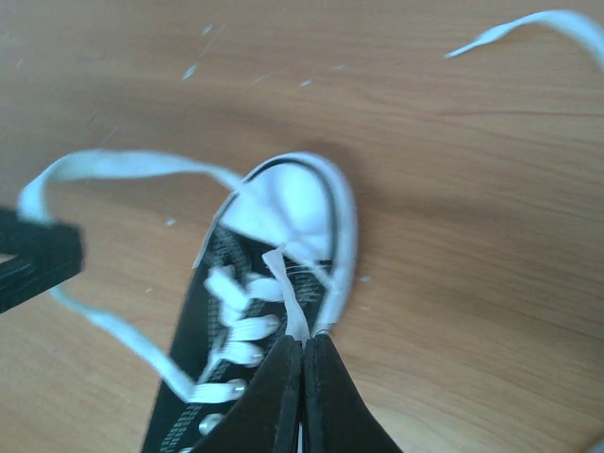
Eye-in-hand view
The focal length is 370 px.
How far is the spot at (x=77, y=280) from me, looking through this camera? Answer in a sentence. Its depth is about 27.9 cm.
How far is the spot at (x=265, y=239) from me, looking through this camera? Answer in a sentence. Its depth is about 19.2 cm.
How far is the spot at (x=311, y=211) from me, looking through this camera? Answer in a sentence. Its depth is about 19.1 cm.
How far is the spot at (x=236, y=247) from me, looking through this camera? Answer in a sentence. Its depth is about 20.0 cm.
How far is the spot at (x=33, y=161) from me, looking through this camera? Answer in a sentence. Its depth is about 32.5 cm.
